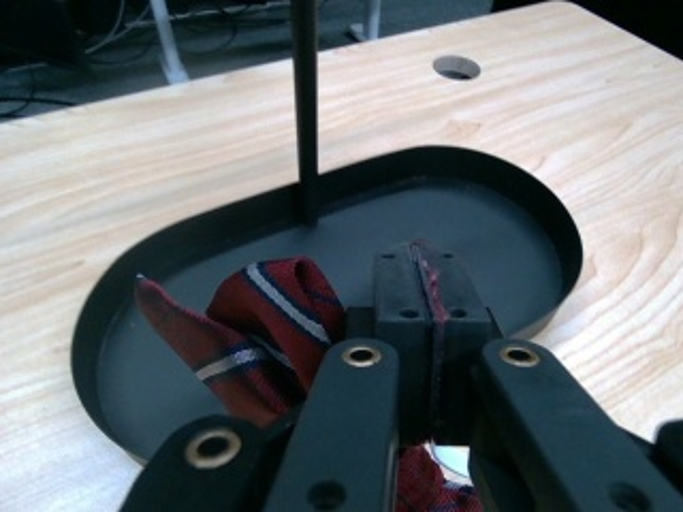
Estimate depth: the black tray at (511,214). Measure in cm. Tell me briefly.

33.1 cm from the camera.

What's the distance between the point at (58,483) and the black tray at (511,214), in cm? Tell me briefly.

Roughly 30.8 cm in a straight line.

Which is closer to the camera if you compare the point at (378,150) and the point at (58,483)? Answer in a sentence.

The point at (58,483) sits closer.

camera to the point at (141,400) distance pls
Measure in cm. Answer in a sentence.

I'd say 24.1 cm.

